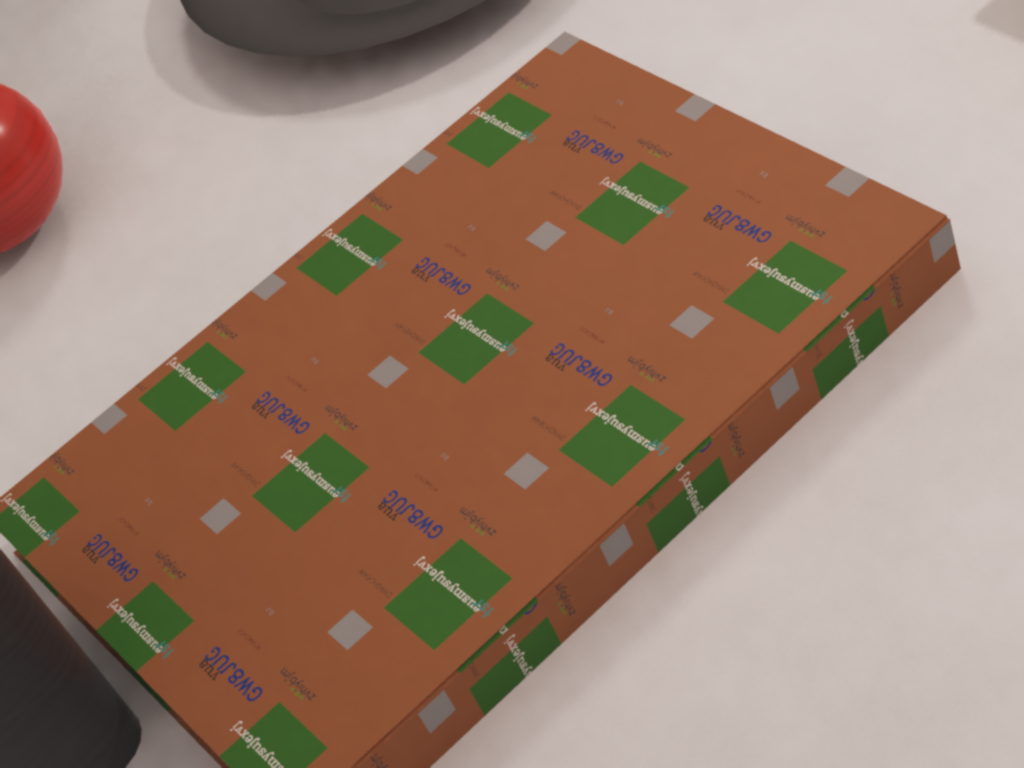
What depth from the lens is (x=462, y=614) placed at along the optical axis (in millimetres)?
511

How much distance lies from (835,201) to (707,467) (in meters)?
0.090

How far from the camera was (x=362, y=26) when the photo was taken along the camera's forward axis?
0.708 metres

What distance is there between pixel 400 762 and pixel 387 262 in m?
0.168

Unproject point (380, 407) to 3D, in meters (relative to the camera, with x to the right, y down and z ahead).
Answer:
(-0.036, 0.007, 0.569)

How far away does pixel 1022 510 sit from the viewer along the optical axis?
0.505m

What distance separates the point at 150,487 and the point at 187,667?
68mm

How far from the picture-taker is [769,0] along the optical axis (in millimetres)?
667

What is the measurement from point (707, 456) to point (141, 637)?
156mm

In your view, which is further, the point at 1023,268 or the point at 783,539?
the point at 1023,268

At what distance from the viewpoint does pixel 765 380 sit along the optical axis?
531mm

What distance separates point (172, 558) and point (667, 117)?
0.643 ft

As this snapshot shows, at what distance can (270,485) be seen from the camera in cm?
56.2

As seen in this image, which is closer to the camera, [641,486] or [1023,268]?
[641,486]

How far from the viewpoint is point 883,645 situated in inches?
19.36

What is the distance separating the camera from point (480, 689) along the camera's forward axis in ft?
1.668

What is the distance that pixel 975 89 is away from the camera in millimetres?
609

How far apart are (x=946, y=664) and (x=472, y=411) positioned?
0.147 metres

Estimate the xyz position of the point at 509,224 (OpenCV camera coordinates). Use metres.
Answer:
(-0.001, -0.047, 0.603)

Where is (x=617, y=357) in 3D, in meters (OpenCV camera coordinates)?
(0.028, -0.007, 0.553)
